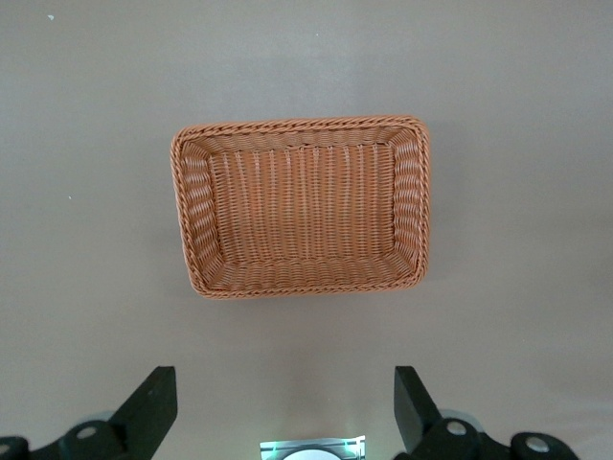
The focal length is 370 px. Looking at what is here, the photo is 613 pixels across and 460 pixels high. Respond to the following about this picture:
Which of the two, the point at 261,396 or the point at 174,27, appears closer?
the point at 174,27

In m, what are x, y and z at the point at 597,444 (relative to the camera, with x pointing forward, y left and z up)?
(0.693, -0.539, -0.393)

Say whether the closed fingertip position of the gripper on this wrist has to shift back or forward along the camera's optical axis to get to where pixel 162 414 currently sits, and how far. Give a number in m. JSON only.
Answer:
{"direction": "back", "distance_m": 0.027}

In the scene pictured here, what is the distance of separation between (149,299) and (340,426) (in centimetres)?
40.4

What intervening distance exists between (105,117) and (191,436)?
55.7 centimetres

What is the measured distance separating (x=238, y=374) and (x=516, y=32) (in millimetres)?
679

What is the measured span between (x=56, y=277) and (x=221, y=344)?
0.927 feet

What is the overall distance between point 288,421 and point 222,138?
499 mm

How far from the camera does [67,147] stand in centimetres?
53.8

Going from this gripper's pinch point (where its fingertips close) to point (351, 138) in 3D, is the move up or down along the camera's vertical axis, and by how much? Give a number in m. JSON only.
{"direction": "up", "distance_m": 0.197}

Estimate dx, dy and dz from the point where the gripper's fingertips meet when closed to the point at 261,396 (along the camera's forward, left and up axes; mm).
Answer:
(485, 75, -222)

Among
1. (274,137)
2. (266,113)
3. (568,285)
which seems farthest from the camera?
(568,285)

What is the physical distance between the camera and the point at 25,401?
640mm

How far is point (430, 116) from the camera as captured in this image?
0.541 metres

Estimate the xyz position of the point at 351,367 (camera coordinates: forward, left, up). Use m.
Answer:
(0.639, -0.072, -0.230)

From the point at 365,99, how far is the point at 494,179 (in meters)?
0.234

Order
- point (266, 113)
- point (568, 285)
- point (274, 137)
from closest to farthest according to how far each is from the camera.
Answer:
point (274, 137)
point (266, 113)
point (568, 285)

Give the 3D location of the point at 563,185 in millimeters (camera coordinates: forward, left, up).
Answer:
(570, -394, 76)

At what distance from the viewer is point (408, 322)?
621 mm

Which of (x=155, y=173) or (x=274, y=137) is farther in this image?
(x=155, y=173)

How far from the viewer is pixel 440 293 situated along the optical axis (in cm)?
60.9

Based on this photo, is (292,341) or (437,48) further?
(292,341)

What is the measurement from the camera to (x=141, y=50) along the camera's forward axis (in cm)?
51.0

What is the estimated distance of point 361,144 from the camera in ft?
1.776

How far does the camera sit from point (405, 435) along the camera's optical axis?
0.429 ft

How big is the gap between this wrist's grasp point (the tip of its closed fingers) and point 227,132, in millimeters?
383

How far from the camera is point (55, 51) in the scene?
19.97 inches
